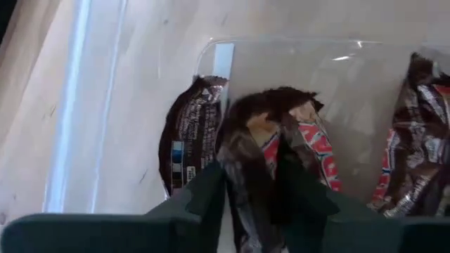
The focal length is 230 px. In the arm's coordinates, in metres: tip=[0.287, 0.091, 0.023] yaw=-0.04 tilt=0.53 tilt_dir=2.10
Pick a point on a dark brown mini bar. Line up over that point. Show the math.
Dark brown mini bar: pixel (271, 133)
Going straight down, the gripper lands at: (247, 169)
Offset right in the image ≈ 0.013 m
Offset up in the image ≈ 0.016 m
Image right, in the arm's axes = (cos(yaw), sin(yaw)) = (cos(-0.04), sin(-0.04)) = (0.999, -0.040)
Image up, in the arm's axes = (-sin(yaw), cos(yaw)) = (0.040, 0.999)
Move = offset right × image right + offset up × image up = 0.013 × (0.999, -0.040) + 0.016 × (0.040, 0.999) = (0.014, 0.015) m
Goal = tip + move = (0.287, 0.091) + (0.014, 0.015) = (0.301, 0.106) m
Length of the move = √(0.014² + 0.015²) = 0.021 m
Already lined up (within 0.02 m)? 0.021 ≥ 0.02, so no
